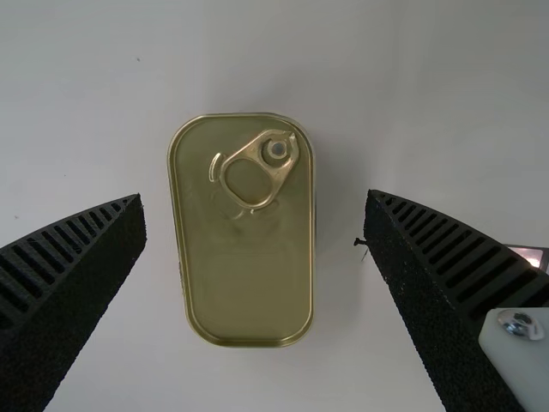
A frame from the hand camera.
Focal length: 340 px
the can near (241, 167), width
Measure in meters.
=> 0.058 m.
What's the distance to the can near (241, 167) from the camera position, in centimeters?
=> 13.5 cm.
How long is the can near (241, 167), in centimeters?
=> 10.3 cm.
